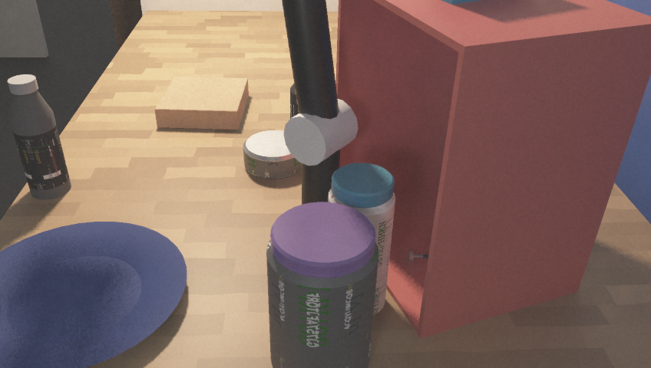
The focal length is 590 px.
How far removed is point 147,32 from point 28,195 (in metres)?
0.652

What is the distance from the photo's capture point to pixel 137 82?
1.071 metres

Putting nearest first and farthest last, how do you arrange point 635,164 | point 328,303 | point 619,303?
point 328,303, point 619,303, point 635,164

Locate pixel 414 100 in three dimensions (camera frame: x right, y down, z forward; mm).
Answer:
(105, -98, 697)

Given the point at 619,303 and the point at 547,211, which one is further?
the point at 619,303

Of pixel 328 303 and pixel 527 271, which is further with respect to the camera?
pixel 527 271

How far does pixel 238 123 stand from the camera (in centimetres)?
92.1

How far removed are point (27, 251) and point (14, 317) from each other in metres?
0.092

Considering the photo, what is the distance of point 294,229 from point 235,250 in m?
0.226

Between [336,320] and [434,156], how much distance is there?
0.353 metres

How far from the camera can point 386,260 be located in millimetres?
556

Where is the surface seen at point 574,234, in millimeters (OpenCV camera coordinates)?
(241, 49, 572)

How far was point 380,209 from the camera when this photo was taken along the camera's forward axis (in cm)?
51.5

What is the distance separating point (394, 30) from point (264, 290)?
31.0 centimetres

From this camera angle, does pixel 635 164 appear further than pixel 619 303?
Yes

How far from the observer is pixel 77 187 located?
2.542 feet

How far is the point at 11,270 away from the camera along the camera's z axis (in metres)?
0.619

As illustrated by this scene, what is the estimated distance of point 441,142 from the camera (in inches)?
29.36

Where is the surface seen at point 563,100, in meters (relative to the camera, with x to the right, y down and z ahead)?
(0.191, -0.067, 0.474)

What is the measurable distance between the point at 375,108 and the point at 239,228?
0.214 m

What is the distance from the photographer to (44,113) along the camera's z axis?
70.3 centimetres

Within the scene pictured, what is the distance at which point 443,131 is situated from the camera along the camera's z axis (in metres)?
0.737

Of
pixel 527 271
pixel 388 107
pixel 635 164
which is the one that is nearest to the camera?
pixel 527 271
